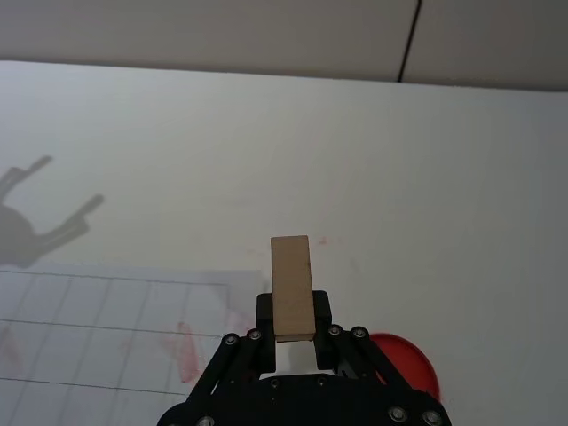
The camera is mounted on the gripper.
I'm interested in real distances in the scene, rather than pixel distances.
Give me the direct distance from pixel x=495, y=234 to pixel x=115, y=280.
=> 12.5 inches
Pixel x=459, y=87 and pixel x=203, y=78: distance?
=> 11.3 inches
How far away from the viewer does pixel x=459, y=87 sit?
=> 14.8 inches
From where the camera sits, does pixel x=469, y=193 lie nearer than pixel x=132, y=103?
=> Yes
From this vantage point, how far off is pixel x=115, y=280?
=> 11.2 inches
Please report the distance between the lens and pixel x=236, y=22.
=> 14.3 inches
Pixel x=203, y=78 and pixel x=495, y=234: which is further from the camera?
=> Pixel x=203, y=78
